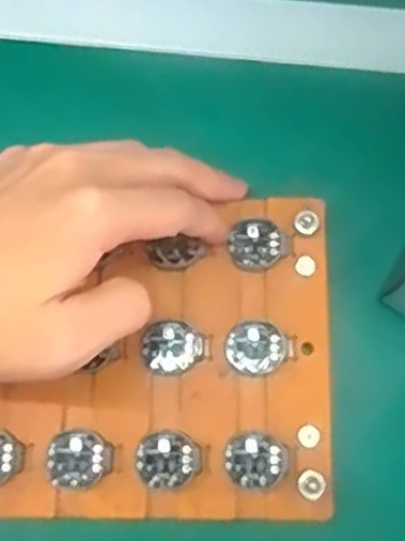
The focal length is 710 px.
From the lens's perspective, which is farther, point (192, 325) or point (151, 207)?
point (192, 325)

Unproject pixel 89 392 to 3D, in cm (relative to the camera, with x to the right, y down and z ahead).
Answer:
(-5.2, 5.6, 33.6)

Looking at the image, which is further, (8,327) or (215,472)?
(215,472)

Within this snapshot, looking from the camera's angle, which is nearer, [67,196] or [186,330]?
[67,196]

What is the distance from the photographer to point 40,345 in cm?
25.7

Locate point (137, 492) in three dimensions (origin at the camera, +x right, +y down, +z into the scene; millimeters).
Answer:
(-28, 97, 326)

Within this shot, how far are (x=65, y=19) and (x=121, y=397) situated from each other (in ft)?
0.691

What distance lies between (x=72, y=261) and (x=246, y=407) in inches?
4.60

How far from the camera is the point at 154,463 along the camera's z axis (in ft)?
1.073

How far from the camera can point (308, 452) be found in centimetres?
32.6

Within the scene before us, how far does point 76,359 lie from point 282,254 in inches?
4.93

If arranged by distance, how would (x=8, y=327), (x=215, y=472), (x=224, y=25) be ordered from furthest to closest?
(x=224, y=25)
(x=215, y=472)
(x=8, y=327)

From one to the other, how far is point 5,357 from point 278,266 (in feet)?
0.459

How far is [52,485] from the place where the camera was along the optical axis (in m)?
0.329

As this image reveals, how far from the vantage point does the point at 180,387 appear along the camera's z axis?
336mm

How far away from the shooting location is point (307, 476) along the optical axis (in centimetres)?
31.8

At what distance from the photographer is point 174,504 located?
32.5 centimetres

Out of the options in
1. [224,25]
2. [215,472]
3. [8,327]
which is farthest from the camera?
[224,25]

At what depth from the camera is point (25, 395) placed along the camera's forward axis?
1.107 ft

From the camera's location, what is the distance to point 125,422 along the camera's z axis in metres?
0.333

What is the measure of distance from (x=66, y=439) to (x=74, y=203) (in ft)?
0.395

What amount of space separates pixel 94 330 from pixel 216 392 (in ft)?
0.300

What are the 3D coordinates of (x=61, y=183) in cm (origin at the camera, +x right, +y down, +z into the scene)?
(-5.4, -3.3, 27.2)
